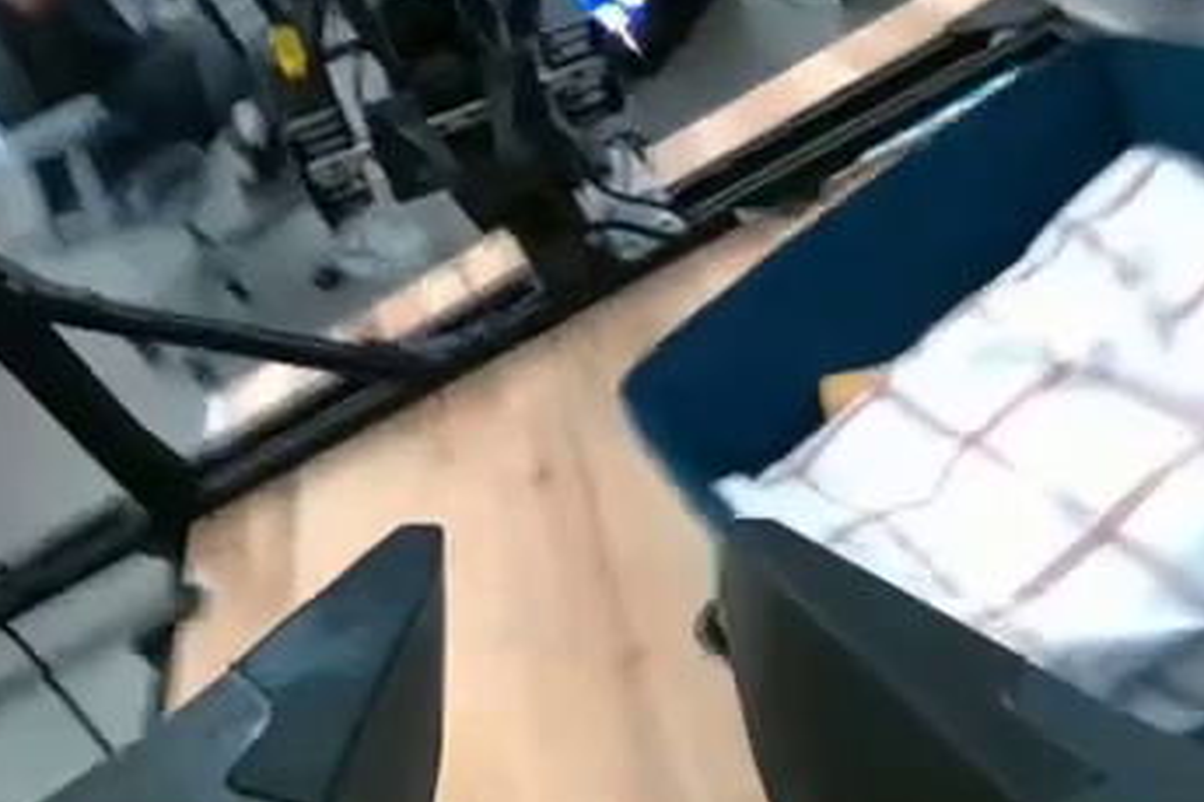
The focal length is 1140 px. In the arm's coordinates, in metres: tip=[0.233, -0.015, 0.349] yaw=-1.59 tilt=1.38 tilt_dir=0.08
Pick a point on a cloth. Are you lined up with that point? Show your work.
Cloth: at (1156, 401)
Spot straight below the gripper: below the picture
Gap right in the picture ≈ 0.144 m
Gap up in the picture ≈ 0.280 m
Picture right, in the arm's axes = (cos(yaw), sin(yaw)) = (cos(-1.59), sin(-1.59)) = (-0.019, -1.000)
Picture up, in the arm's axes = (-sin(yaw), cos(yaw)) = (1.000, -0.019)
Move = gap right × picture right + gap up × picture up = 0.144 × (-0.019, -1.000) + 0.280 × (1.000, -0.019) = (0.277, -0.149) m
New position = tip + move = (0.233, -0.015) + (0.277, -0.149) = (0.510, -0.164) m
Length of the move = √(0.277² + (-0.149)²) = 0.315 m
Lined up (within 0.02 m)? 0.315 ≥ 0.02, so no
